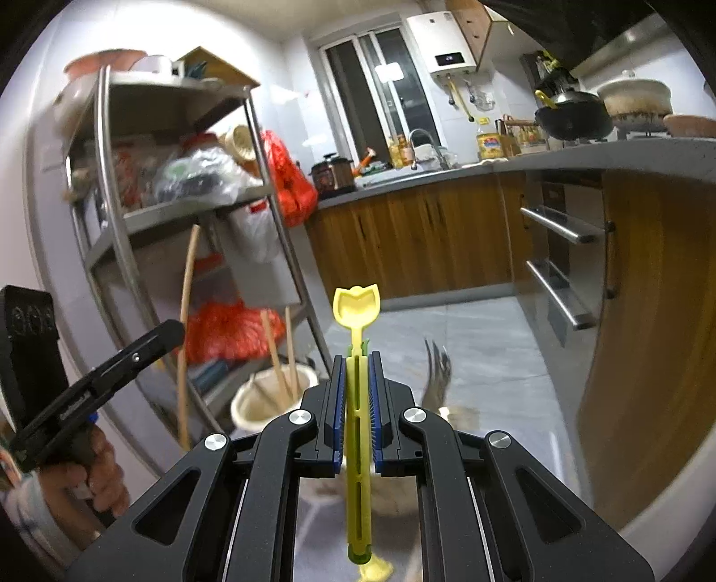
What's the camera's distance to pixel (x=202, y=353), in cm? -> 59.7 cm
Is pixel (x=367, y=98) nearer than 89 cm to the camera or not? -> Nope
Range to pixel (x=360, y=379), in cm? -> 11.1 cm
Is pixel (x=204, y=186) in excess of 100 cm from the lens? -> Nope
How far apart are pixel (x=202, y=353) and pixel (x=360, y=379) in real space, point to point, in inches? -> 24.9 in
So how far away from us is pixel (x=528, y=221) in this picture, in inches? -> 35.8 in
